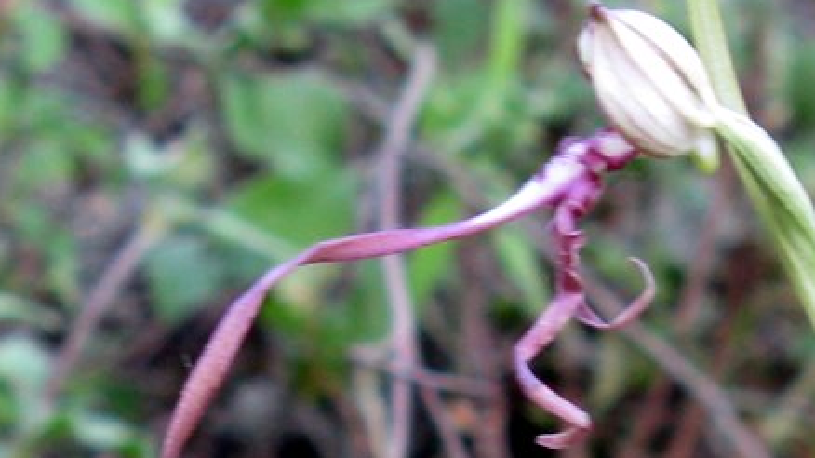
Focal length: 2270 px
Do you know how wide the second white bud near (650, 84) is in mm?
7

Please, the length of the second white bud near (650, 84) in mm?
13

